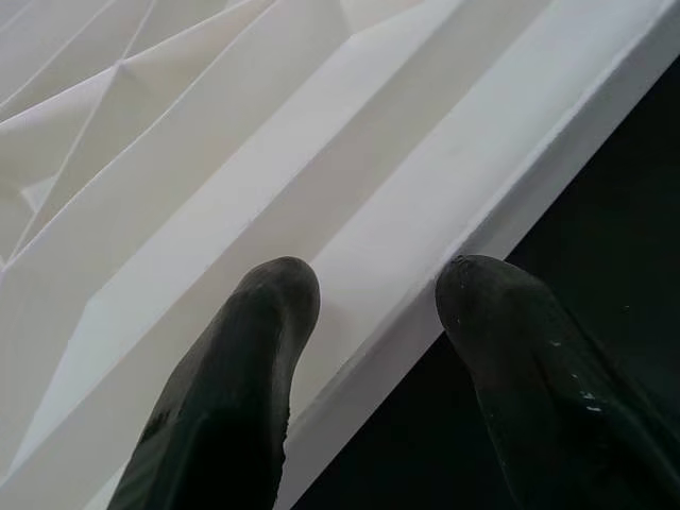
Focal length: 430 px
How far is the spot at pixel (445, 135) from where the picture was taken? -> It's roughly 13.8 cm from the lens.
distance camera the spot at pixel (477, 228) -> 10.2 cm from the camera.
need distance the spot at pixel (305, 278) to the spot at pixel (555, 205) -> Straight line: 7.4 cm.
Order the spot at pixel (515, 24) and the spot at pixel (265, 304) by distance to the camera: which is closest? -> That's the spot at pixel (265, 304).
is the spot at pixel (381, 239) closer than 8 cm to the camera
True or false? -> False
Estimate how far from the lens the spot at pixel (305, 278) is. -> Around 9.2 cm.
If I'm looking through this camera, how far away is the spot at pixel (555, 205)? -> 11.9 cm, roughly.
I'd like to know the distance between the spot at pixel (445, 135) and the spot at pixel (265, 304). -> I'd say 9.0 cm.
